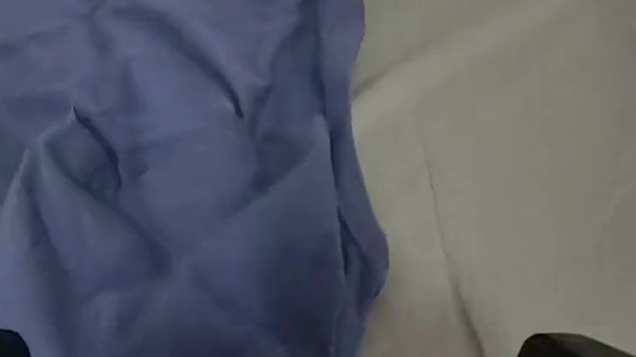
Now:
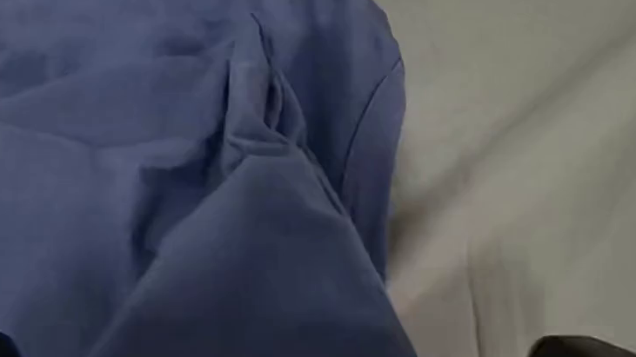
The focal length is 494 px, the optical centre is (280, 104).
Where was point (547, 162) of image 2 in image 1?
[464, 53]
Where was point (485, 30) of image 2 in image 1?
out of view
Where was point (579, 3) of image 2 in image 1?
out of view
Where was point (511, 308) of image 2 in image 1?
[443, 122]
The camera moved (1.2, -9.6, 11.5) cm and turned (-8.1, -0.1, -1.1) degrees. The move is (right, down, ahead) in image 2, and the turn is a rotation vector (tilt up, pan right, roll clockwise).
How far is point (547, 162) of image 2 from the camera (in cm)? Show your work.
In image 1: (464, 53)
Lens distortion: too large to triangulate
Depth by eye: about 17.9 cm
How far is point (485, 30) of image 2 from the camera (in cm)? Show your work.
In image 1: out of view, so can't triangulate
Depth by eye: about 22.1 cm
